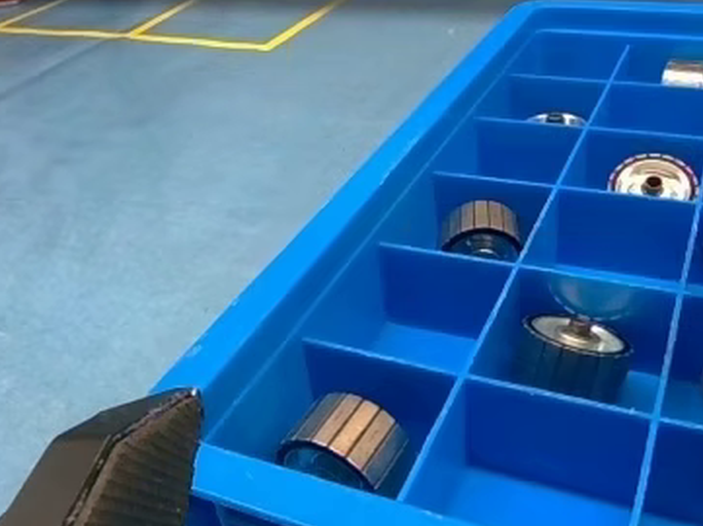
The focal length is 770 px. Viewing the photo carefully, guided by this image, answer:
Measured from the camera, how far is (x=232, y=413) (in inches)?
7.90

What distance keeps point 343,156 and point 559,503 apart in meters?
0.278

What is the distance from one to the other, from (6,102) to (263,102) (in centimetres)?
20.9

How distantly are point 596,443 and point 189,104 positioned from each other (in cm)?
42.5

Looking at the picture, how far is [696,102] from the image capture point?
37.0 centimetres

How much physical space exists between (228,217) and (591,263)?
0.613ft

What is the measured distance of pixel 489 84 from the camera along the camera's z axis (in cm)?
38.6

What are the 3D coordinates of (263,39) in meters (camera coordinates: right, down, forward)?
(-0.073, -0.190, 0.674)

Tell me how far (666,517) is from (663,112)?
0.766 ft

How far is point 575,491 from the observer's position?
0.217 meters

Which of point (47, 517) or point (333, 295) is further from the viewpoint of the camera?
point (333, 295)

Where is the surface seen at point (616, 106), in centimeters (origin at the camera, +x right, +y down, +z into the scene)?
(13.3, -7.8, 38.7)

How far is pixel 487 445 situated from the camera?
222mm

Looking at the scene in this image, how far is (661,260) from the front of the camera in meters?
0.295

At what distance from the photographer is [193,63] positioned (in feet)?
2.081

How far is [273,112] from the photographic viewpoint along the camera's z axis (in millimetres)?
528

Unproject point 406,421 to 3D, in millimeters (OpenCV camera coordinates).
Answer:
(17, 48, 230)

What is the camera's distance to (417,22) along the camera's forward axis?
668 millimetres

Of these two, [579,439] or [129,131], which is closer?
[579,439]

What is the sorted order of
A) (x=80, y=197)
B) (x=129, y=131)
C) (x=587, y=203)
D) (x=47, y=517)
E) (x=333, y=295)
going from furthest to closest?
(x=129, y=131) > (x=80, y=197) > (x=587, y=203) > (x=333, y=295) > (x=47, y=517)

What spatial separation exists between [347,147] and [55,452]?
1.293ft

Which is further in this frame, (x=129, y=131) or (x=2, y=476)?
(x=129, y=131)

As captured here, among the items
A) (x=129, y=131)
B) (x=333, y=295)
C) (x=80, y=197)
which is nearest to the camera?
(x=333, y=295)
